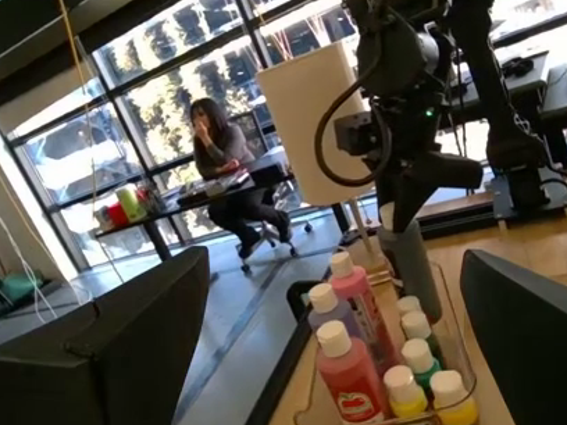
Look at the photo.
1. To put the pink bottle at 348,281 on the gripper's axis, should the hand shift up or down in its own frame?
down
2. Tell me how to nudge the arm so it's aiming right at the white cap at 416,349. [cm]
right 11.3, down 24.7
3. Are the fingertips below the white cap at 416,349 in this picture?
no
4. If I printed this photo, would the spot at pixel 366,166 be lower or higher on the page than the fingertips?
higher
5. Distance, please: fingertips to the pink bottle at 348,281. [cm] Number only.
41.3
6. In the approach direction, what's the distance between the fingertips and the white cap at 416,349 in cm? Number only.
27.0
